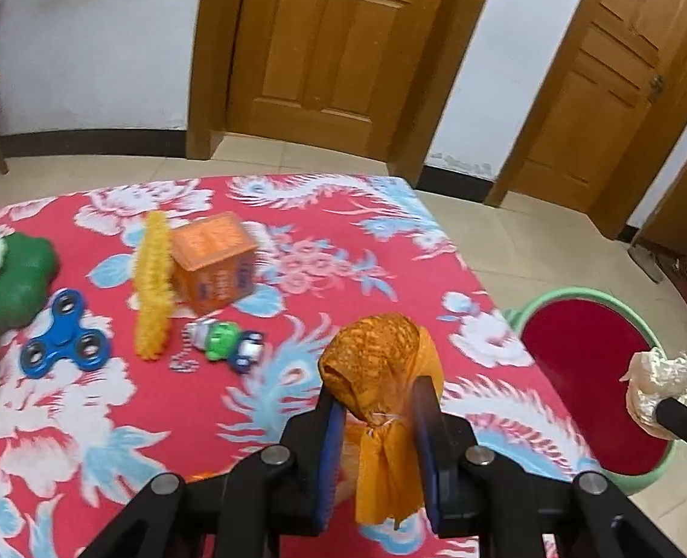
which farther point (430,50) or point (518,399) ... point (430,50)
point (675,310) to point (430,50) dist ... 1.85 m
point (675,310) depth ... 1.43 m
point (186,164) camera depth ... 1.37 m
depth gap point (211,129) vs point (480,497) ... 1.32 m
